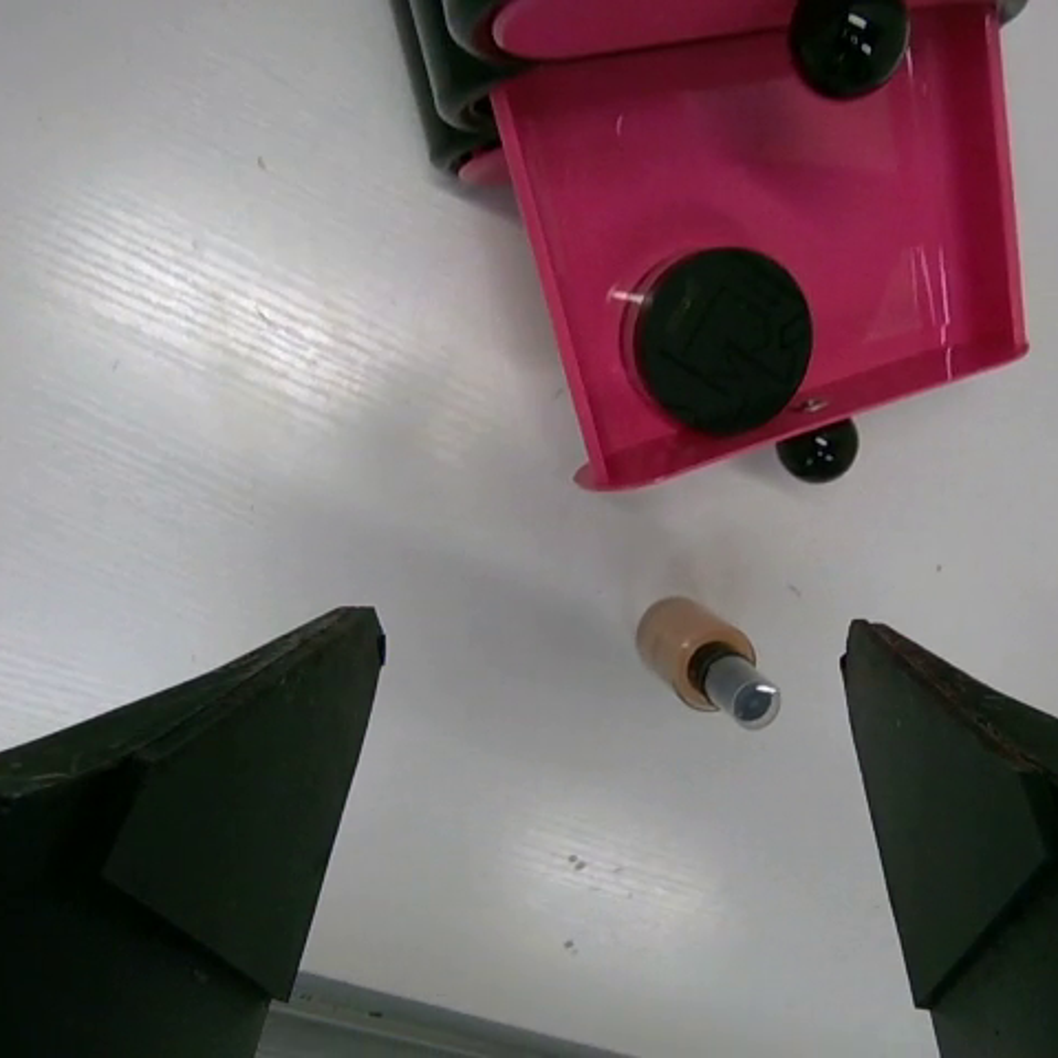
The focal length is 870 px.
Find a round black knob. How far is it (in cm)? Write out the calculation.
Position in the image: (845, 42)
Endpoints: (792, 49), (907, 49)
Apparent size = 907 - 792 = 115 px
Real size ~ 2.9 cm
Distance from the camera = focal length * real size / apparent size = 870 * 2.9 / 115 = 21.9 cm
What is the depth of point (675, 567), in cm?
38.8
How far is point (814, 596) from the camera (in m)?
0.409
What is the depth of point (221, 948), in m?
0.096
